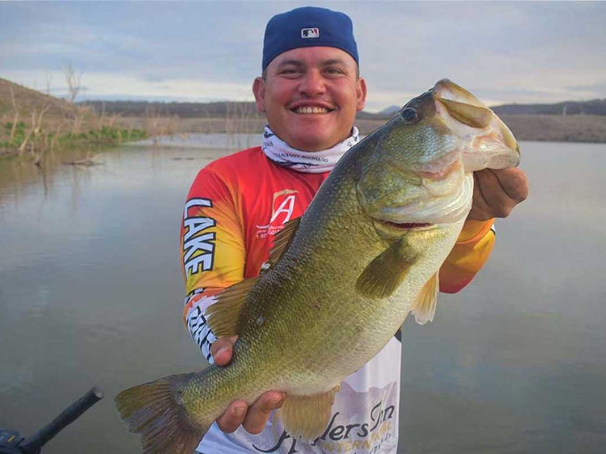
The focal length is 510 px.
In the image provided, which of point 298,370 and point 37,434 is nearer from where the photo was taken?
point 298,370

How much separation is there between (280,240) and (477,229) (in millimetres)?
770

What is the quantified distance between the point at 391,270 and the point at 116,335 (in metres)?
4.12

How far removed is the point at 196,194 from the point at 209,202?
0.28 feet

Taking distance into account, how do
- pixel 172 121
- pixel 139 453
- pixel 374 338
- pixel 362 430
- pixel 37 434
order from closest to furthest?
pixel 374 338 → pixel 362 430 → pixel 37 434 → pixel 139 453 → pixel 172 121

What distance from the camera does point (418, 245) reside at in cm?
152

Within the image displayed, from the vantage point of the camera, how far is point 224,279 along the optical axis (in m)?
2.01

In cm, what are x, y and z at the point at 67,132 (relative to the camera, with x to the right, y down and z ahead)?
(-1435, -573, 3074)

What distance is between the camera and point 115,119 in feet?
147

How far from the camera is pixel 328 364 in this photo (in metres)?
1.61

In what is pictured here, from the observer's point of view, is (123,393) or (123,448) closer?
(123,393)

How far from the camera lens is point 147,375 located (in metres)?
4.34

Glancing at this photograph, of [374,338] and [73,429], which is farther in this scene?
[73,429]

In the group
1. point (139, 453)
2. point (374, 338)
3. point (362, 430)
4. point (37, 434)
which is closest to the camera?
point (374, 338)

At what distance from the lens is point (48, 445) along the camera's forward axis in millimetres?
3523

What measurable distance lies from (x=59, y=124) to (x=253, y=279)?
32.7m

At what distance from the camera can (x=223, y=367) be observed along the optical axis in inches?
65.2

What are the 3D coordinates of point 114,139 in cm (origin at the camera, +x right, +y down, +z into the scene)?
(-1267, -587, 3402)

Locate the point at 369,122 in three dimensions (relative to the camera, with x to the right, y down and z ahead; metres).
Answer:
(5.91, -9.35, 46.17)

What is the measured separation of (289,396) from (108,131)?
37.1 meters

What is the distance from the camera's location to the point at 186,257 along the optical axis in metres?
2.09

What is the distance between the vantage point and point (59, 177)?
1462 centimetres

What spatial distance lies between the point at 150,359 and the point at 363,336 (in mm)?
3493
